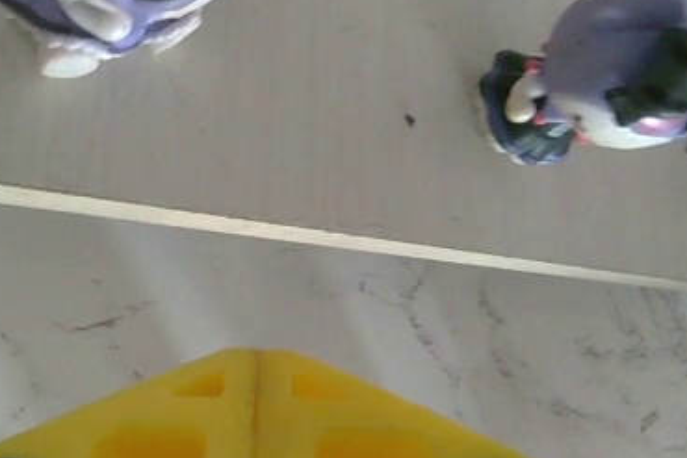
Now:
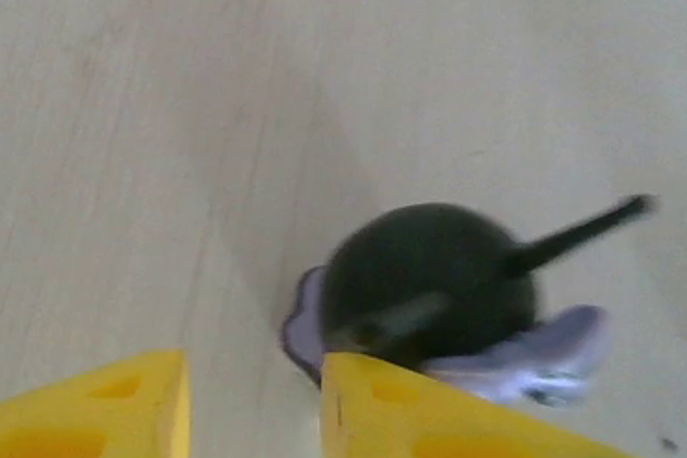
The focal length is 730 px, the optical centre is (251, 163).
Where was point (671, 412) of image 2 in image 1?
[411, 90]
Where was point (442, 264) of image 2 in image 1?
moved
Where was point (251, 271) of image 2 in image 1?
out of view
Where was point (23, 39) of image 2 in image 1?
out of view
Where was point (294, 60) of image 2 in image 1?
out of view
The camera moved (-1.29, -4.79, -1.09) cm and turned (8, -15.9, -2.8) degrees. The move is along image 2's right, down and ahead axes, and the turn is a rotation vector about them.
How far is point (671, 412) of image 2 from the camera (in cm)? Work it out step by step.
In image 1: (411, 90)
Lens distortion: small
With the camera's turn undone = (411, 90) rotated by (-8, 15.9, 2.8) degrees = (644, 205)
Disparity in y = 205 - 412 = -207 px
Pixels from centre = 205 - 163 = 42 px
Depth = (focal length * move down - pixels from centre * move ahead) / disparity = (730 * (-4.79) - 42 * (-1.09)) / (-207) = (-3496.7 - (-45.78)) / (-207) = -3450.92 / (-207) = 16.7 cm
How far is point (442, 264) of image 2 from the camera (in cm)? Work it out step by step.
In image 1: it moved, so can't triangulate
Depth by eye ~ 10.3 cm
